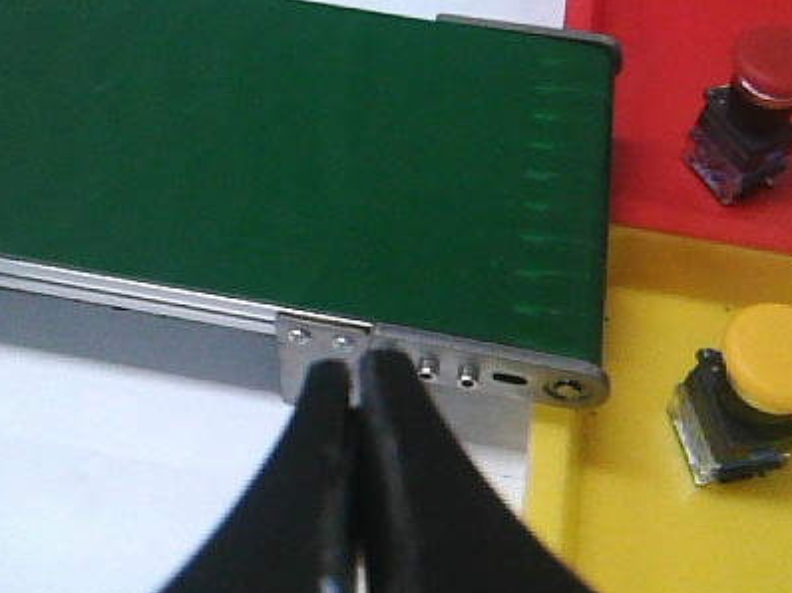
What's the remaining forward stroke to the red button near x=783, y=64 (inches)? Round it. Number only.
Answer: 11
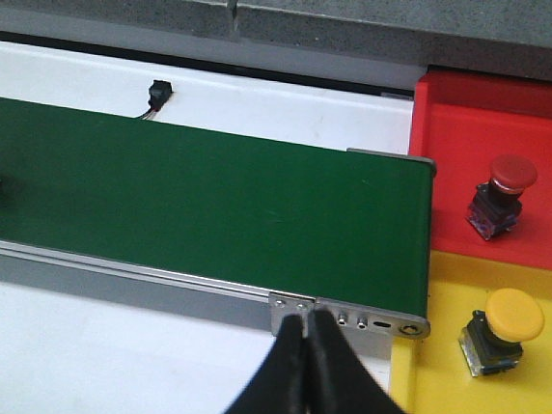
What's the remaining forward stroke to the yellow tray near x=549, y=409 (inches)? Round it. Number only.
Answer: 7
